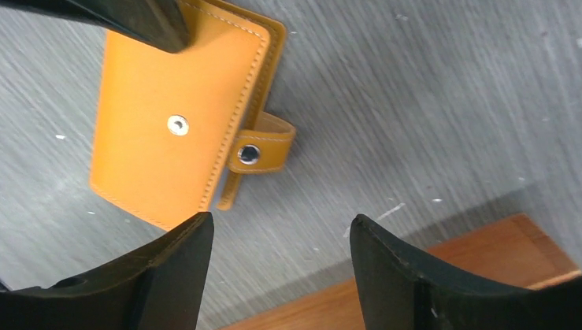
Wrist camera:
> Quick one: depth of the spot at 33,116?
7.3 inches
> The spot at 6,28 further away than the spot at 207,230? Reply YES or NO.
YES
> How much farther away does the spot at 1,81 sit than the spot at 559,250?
1.2 inches
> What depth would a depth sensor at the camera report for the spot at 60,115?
7.3 inches
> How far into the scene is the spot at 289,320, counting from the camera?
8.0 inches
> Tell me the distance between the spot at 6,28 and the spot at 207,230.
5.8 inches
